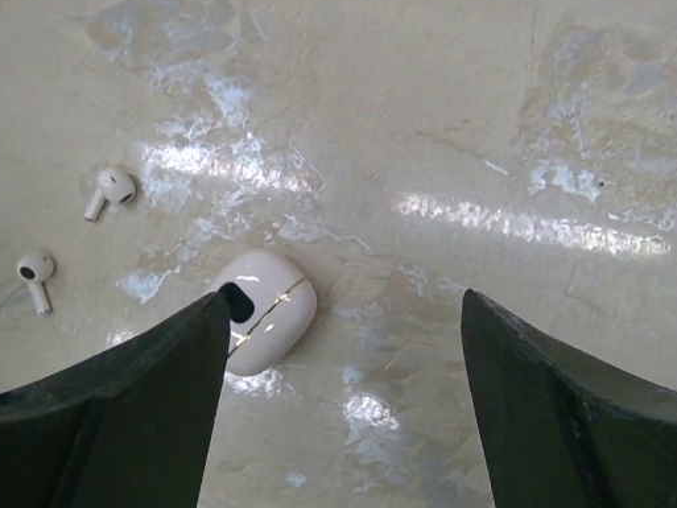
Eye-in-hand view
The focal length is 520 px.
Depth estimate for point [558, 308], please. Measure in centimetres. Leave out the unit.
21.9
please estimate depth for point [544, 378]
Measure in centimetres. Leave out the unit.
8.7
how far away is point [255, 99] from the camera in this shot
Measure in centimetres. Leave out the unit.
25.0
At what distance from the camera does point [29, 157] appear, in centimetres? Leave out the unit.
27.1
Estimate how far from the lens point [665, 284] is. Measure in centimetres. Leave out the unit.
21.1
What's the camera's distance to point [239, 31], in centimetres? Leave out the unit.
25.3
